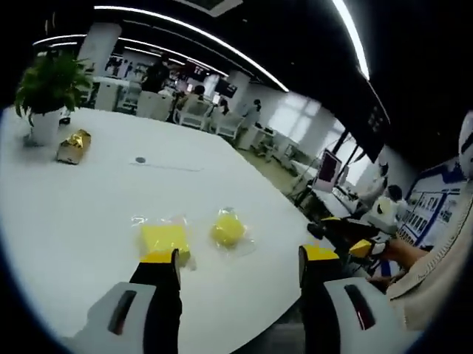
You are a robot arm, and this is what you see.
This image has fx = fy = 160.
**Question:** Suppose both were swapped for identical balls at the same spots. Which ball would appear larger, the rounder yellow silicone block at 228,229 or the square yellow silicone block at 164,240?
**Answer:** the square yellow silicone block

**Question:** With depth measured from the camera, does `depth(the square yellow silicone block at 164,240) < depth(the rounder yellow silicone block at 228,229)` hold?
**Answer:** yes

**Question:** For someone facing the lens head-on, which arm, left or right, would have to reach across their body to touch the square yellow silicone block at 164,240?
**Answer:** left

